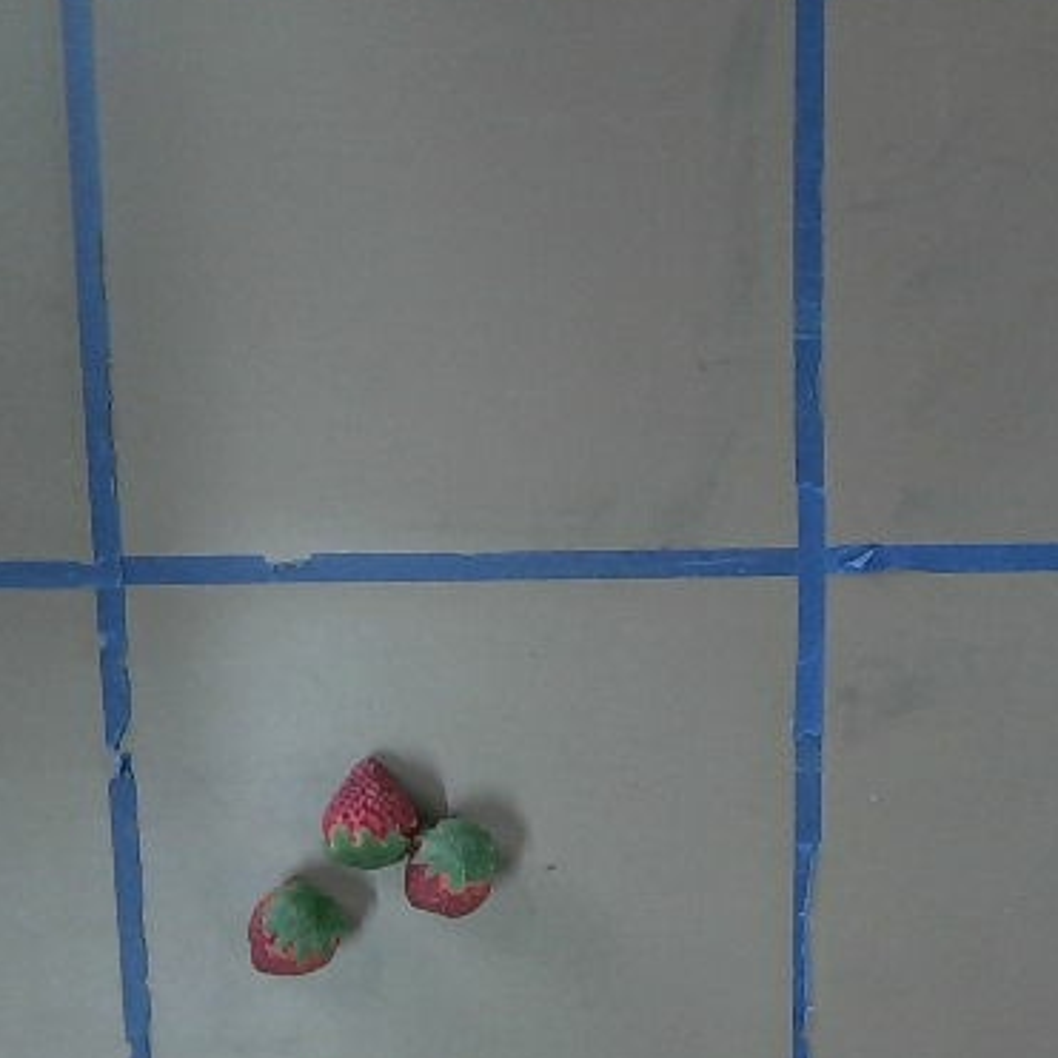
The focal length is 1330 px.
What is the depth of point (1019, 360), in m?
0.453
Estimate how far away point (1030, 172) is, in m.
0.445
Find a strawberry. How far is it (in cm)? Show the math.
Position in the image: (372, 819)
Edges: (335, 856), (404, 787)
Apparent span = √((404 − 335)² + (856 − 787)²) = 98 px
Real span ≈ 3.2 cm
Depth = focal length × real span ÷ apparent span = 1330 × 3.2 ÷ 98 = 43.4 cm
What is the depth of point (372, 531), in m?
0.460
